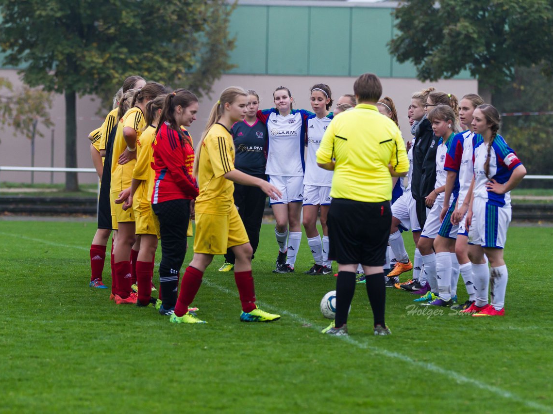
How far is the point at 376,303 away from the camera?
10.9m

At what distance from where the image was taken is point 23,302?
45.7 ft

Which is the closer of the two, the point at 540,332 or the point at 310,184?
the point at 540,332

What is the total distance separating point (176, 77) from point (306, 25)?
31.1 feet

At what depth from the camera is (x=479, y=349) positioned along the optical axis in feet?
33.9

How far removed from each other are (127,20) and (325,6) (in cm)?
1715

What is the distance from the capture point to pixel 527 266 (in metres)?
20.2

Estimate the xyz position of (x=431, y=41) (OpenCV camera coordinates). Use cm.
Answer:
(483, -516, 4638)

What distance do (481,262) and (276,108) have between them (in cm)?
598

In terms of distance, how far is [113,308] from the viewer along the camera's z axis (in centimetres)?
1350

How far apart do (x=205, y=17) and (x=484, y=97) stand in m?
23.4

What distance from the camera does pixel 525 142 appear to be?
66743 mm

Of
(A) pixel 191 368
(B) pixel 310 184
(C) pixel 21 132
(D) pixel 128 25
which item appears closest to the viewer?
(A) pixel 191 368

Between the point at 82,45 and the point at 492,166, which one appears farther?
the point at 82,45

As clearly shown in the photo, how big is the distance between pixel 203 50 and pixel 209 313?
4803 centimetres

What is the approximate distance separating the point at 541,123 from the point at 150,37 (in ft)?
93.6

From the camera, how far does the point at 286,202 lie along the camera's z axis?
18.5 meters

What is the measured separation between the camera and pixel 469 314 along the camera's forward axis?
42.8ft

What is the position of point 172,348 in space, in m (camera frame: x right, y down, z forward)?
(-0.72, 0.98, 10.25)

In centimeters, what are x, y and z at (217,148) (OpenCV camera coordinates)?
(-45, -44, 1124)

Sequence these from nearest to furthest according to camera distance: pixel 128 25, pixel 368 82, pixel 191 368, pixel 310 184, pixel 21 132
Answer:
pixel 191 368
pixel 368 82
pixel 310 184
pixel 128 25
pixel 21 132

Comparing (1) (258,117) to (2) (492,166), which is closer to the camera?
(2) (492,166)

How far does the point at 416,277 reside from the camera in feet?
54.4
